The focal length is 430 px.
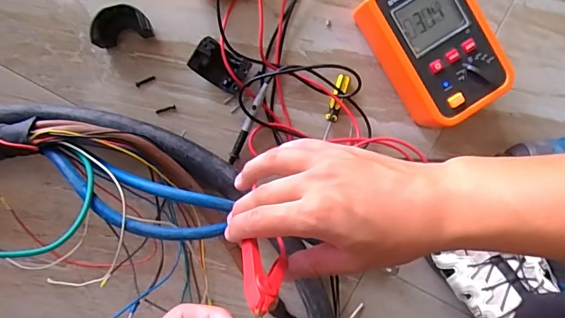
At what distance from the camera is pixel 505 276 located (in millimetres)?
447

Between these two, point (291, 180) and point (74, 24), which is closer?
point (291, 180)

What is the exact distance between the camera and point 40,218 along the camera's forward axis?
47.7 cm

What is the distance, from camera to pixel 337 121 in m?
0.498

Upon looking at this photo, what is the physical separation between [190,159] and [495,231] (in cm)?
30.5

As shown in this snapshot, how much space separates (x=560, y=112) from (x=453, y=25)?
0.201m

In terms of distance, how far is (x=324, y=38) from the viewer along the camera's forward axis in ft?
1.620

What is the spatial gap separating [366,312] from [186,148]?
0.939 feet

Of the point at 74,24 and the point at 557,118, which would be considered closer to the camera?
the point at 74,24

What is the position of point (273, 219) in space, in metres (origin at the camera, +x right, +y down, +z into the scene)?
(-0.006, 0.038, 0.273)

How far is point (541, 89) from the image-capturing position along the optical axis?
1.709 ft

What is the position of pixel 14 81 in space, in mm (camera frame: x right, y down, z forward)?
(-290, -84, 469)

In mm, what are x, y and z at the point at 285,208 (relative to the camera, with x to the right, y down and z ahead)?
(2, 31, 275)

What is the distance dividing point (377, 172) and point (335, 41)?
26.1 cm

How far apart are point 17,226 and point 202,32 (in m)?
0.291

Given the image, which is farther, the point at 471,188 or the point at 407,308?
the point at 407,308

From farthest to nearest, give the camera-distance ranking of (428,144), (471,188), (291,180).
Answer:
(428,144), (291,180), (471,188)

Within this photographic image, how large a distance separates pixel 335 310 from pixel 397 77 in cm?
26.9

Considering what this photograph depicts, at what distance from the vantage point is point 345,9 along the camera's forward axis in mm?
493

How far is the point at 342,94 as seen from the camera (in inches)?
18.92

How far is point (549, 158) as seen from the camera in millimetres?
246

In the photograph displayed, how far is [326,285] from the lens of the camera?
0.491 metres

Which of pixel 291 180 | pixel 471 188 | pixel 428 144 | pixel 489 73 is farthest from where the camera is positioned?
pixel 428 144
